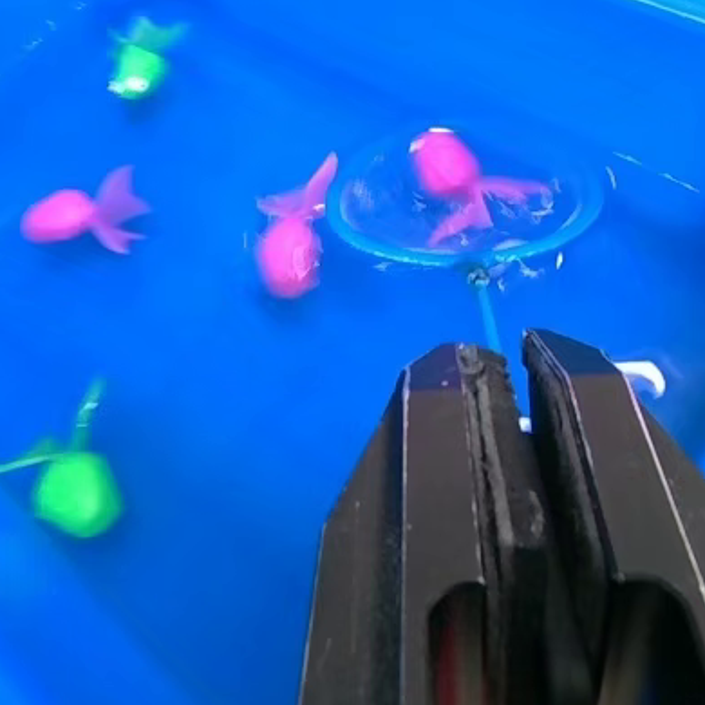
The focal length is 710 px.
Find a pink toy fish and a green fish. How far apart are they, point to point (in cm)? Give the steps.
Pink toy fish: pixel (65, 216), depth ≈ 22.2 cm
Green fish: pixel (141, 67), depth ≈ 25.3 cm
Difference in the image plane ≈ 5.9 cm
Depth difference = 25.3 − 22.2 = 3.1 cm
Straight-line distance = √(difference in the image plane² + depth difference²) = √(5.9² + 3.1²) = 6.7 cm
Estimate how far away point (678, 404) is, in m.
0.172
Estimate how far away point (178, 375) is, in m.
0.198
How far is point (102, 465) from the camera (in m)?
0.182
